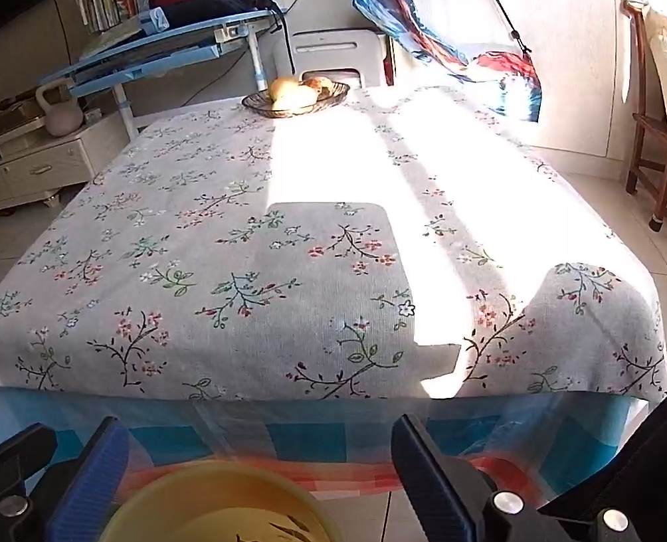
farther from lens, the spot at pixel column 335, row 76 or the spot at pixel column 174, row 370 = The spot at pixel column 335, row 76.
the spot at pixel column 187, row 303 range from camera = 216 mm.
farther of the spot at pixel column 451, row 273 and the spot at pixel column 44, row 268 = The spot at pixel column 44, row 268.
